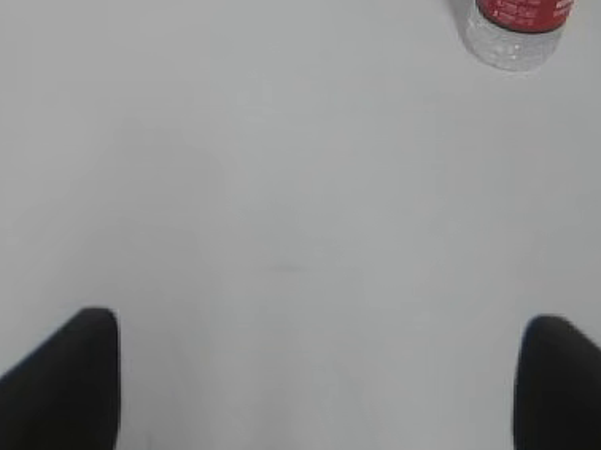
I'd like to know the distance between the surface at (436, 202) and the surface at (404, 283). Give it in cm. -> Roughly 5.9 cm in a straight line.
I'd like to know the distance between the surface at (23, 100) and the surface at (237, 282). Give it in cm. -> Roughly 18.5 cm in a straight line.
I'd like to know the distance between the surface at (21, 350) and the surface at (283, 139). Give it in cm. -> Roughly 18.5 cm in a straight line.
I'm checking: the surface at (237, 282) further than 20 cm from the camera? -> Yep.
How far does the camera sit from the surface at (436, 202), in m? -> 0.443 m from the camera.
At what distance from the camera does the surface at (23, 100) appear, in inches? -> It's 18.7 in away.
